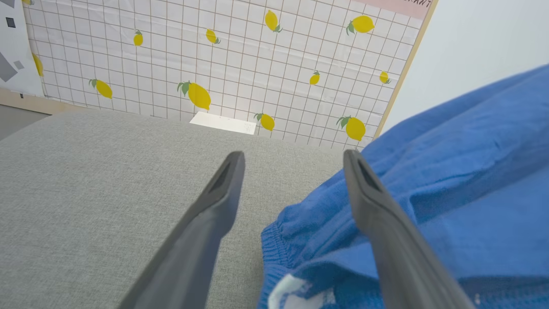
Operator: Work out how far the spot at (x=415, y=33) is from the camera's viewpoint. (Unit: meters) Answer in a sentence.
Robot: Looking through the camera, the spot at (x=415, y=33) is about 0.753 m away.
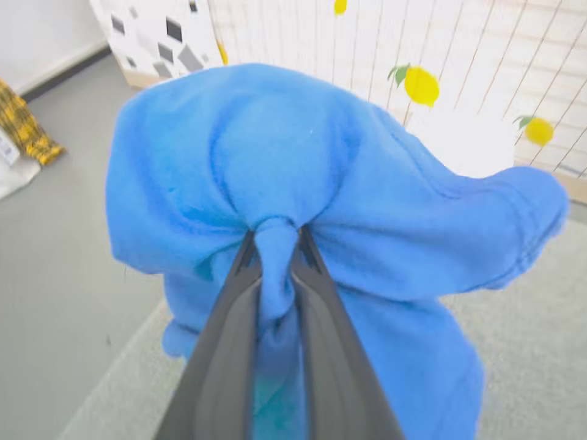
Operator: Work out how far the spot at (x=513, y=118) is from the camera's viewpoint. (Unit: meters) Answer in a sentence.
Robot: Looking through the camera, the spot at (x=513, y=118) is about 0.656 m away.
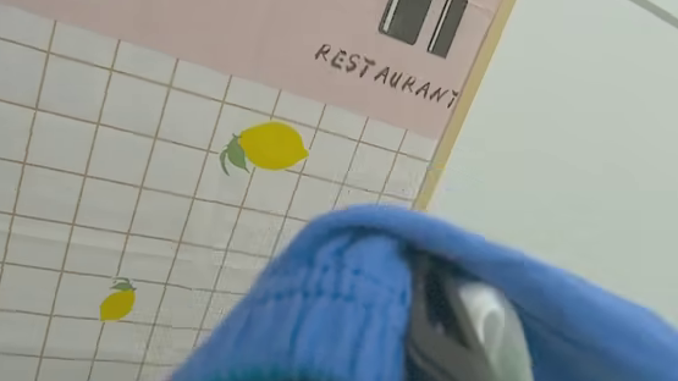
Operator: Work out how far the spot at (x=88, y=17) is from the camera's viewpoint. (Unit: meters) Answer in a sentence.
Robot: Looking through the camera, the spot at (x=88, y=17) is about 0.496 m away.
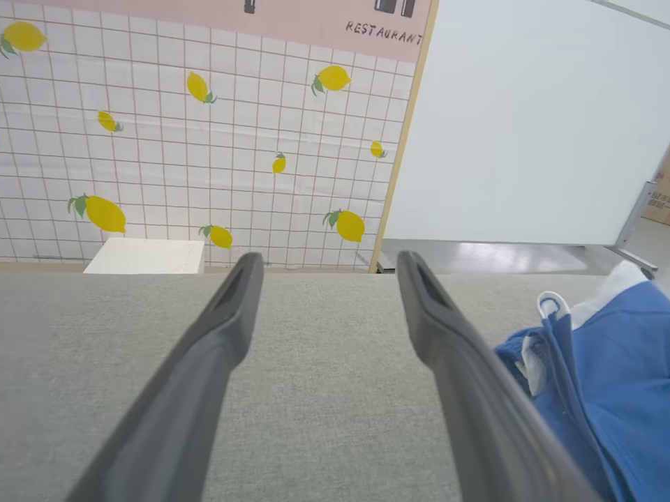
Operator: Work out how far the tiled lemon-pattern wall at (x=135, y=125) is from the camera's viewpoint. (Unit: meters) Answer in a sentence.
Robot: Looking through the camera, the tiled lemon-pattern wall at (x=135, y=125) is about 0.671 m away.
